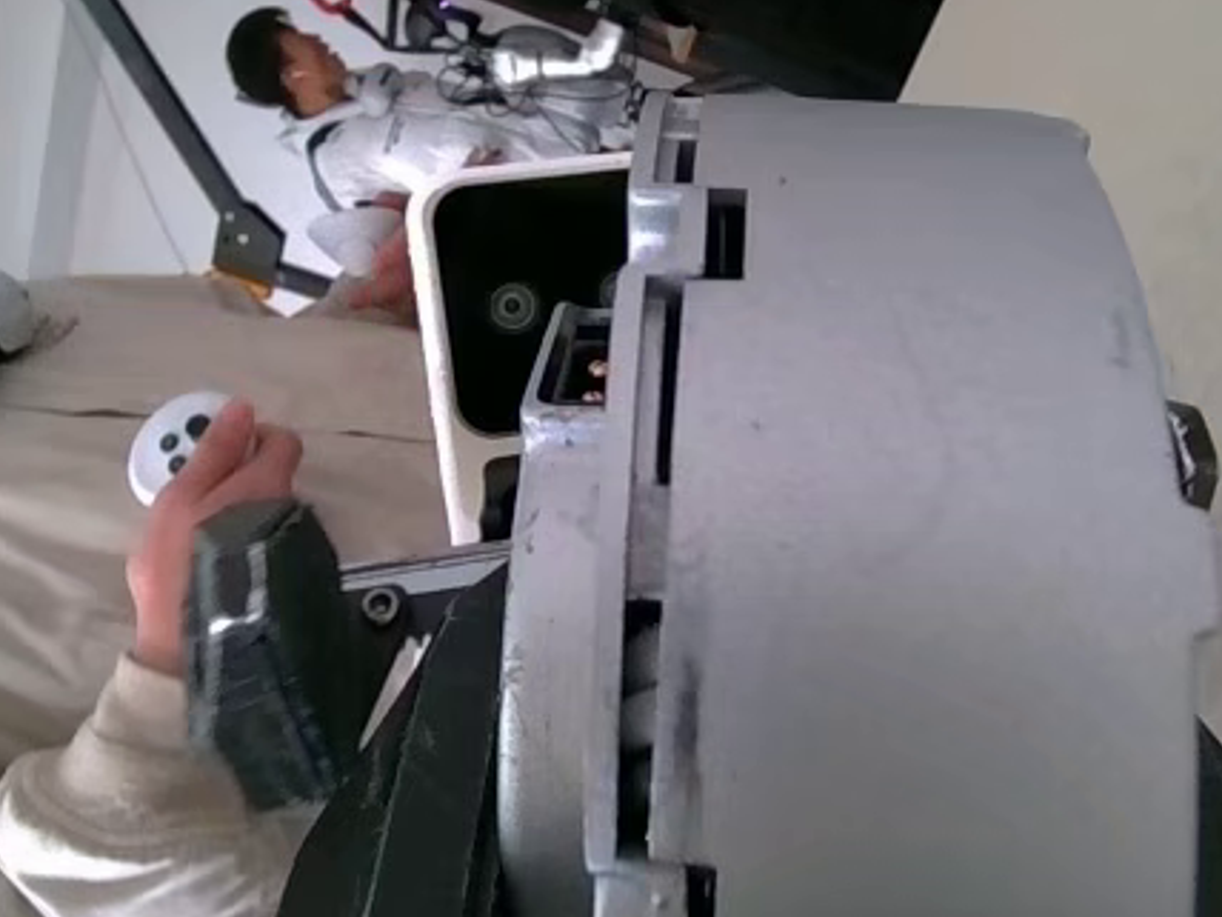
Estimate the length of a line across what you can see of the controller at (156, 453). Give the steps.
True size ≈ 5.9 cm
Endpoints: (131, 490), (201, 392)
Size in pixels = √((201 − 131)² + (490 − 392)²) = 120 px
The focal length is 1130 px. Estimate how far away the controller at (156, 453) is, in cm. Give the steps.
Depth = focal length × true size / size in pixels = 1130 × 5.9 / 120 = 55.6 cm
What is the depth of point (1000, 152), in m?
0.08
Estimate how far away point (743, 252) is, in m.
0.07
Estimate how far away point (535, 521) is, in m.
0.07
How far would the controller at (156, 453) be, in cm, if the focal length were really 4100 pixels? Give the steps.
Depth = focal length × true size / size in pixels = 4100 × 5.9 / 120 = 201.6 cm
